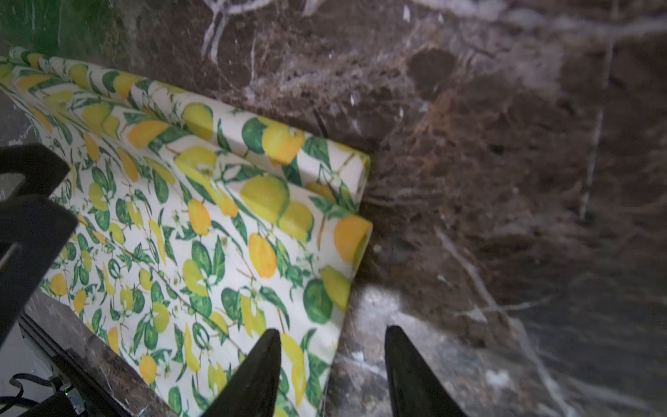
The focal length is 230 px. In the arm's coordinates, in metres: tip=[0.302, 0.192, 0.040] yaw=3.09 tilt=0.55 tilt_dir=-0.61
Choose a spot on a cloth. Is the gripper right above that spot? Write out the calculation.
Cloth: pixel (216, 246)
Spot straight below the gripper: (340, 327)
Error right in the image ≈ -0.085 m
Error up in the image ≈ 0.019 m
Image right, in the arm's axes = (cos(yaw), sin(yaw)) = (cos(3.09), sin(3.09)) = (-0.999, 0.052)
Image up, in the arm's axes = (-sin(yaw), cos(yaw)) = (-0.052, -0.999)
Move = error right × image right + error up × image up = -0.085 × (-0.999, 0.052) + 0.019 × (-0.052, -0.999) = (0.084, -0.023) m
Target = tip + move = (0.302, 0.192) + (0.084, -0.023) = (0.386, 0.169) m
Length of the move = √(0.084² + (-0.023)²) = 0.087 m
Lined up (within 0.02 m)? 0.087 ≥ 0.02, so no
